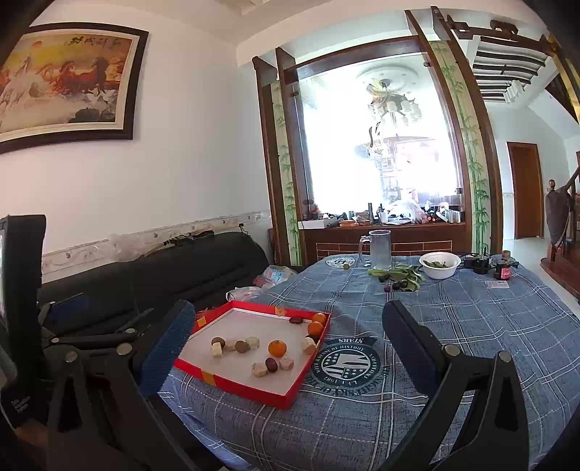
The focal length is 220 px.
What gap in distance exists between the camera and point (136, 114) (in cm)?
101.1

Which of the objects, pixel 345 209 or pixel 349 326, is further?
pixel 345 209

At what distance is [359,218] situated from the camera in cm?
154.8

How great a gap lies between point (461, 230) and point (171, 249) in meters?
1.778

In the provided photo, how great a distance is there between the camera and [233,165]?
1778 millimetres

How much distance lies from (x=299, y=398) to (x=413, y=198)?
5.061ft

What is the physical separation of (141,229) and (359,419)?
1.377 metres

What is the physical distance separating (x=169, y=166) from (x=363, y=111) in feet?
4.841

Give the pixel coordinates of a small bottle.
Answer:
(503,265)

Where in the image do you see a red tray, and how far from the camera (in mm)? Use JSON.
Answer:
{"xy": [231, 382], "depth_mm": 257}

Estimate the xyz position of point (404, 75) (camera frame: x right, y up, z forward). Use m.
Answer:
(0.914, 1.283, 1.215)

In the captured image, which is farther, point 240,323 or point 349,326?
point 240,323

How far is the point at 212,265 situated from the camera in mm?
1296

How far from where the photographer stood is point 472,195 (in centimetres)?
104.6

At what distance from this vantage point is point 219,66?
1546 mm

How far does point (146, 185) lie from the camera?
3.780 ft

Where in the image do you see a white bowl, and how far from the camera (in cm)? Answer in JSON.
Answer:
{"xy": [439, 265], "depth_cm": 59.9}

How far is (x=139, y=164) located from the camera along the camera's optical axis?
1.093 metres

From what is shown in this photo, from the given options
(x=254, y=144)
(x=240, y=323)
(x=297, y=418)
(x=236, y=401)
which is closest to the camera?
(x=297, y=418)

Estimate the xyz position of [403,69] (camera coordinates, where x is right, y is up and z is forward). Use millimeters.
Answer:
(921, 1353, 1201)
